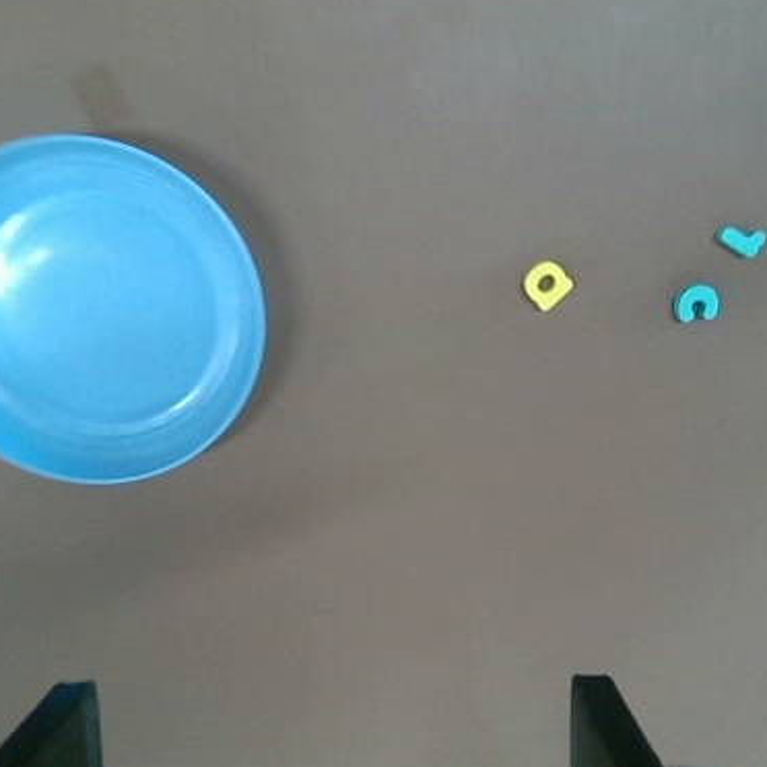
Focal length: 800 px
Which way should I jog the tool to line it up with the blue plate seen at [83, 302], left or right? From what I can see, left.
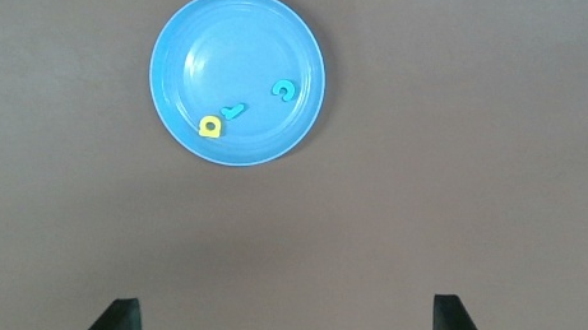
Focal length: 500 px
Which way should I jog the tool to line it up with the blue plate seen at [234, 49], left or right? From what I can see, left.
